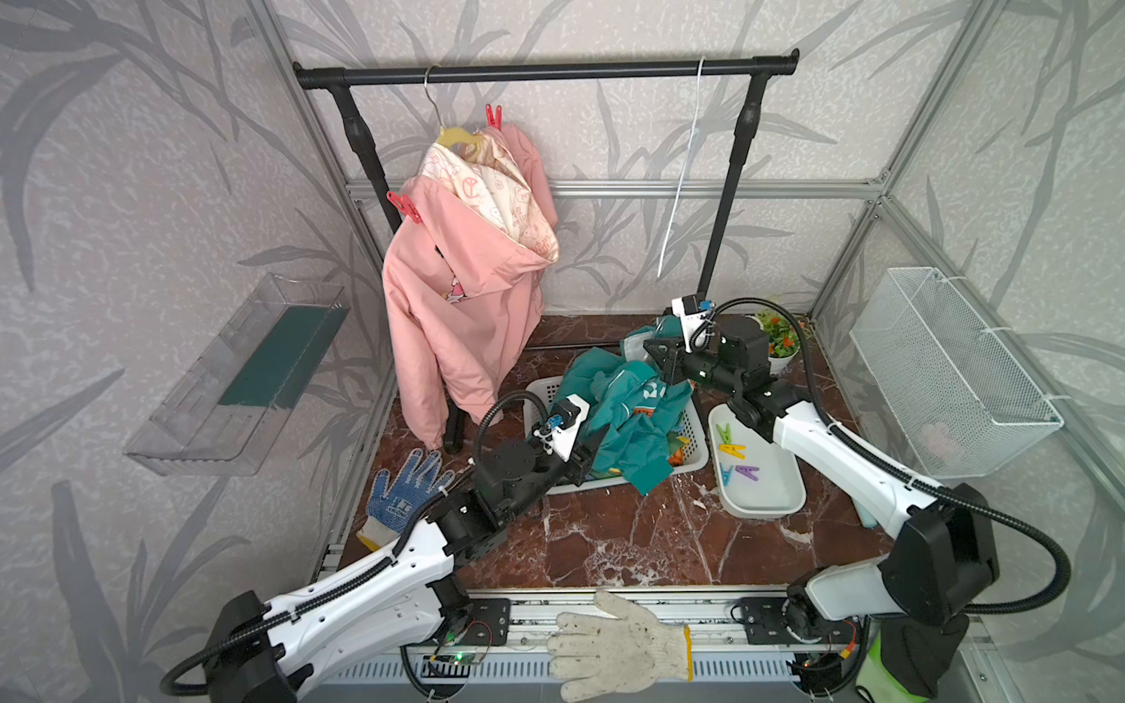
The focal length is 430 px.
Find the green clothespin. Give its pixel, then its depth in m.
(726, 439), 0.967 m
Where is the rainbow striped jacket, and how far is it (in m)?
(676, 443), 0.880 m
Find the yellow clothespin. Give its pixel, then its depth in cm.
(726, 447), 95.1 cm
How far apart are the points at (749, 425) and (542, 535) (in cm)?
48.1
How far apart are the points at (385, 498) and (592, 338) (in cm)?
61.8
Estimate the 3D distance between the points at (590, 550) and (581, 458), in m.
0.304
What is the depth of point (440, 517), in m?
0.540
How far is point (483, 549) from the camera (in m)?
0.544
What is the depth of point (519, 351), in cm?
98.2
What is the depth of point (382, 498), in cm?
89.0
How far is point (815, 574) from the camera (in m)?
0.670
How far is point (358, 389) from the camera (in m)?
1.051
